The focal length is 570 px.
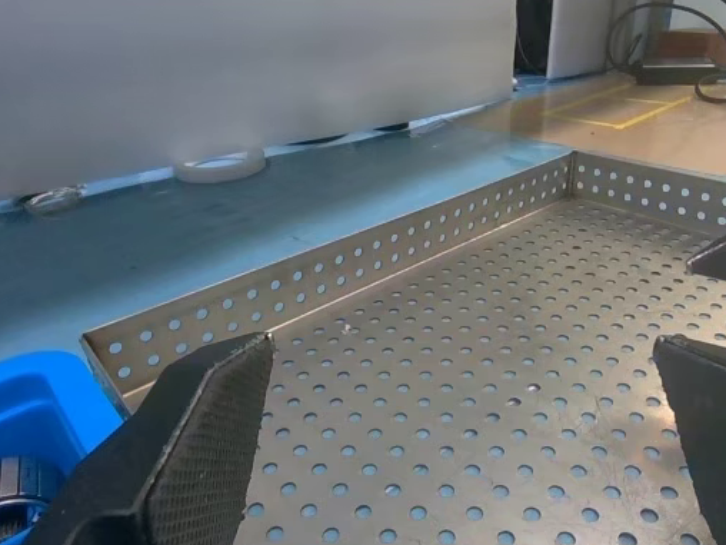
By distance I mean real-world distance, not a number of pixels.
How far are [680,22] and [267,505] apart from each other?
111.6 cm

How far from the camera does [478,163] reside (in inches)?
22.95

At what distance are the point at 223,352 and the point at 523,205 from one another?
39.4 centimetres

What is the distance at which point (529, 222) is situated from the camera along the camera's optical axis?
1.438 feet

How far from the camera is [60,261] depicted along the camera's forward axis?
0.431 meters

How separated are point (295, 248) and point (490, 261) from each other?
14.3 cm

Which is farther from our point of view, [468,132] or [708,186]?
[468,132]

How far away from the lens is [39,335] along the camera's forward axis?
0.335 m

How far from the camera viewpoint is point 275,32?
1.965 ft

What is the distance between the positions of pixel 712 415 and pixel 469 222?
13.23 inches

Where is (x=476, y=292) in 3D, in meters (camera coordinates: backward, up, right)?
(-0.345, -0.013, 0.070)

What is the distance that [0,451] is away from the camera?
20.6cm

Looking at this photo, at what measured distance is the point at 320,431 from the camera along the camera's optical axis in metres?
0.242

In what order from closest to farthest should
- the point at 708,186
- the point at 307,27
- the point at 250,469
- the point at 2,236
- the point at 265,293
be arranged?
the point at 250,469 → the point at 265,293 → the point at 708,186 → the point at 2,236 → the point at 307,27

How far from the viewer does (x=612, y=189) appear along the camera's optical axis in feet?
1.495

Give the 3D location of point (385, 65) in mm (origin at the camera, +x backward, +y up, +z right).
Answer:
(-685, 249, 27)

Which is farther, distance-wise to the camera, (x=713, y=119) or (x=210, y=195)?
(x=713, y=119)

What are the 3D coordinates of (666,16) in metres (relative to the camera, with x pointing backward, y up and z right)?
(-0.972, 0.452, 0.535)

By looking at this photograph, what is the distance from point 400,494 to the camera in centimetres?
20.7

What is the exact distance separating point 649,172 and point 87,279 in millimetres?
423

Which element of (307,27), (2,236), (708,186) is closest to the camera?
(708,186)

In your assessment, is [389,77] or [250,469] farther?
[389,77]

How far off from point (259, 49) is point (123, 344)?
41.4 centimetres
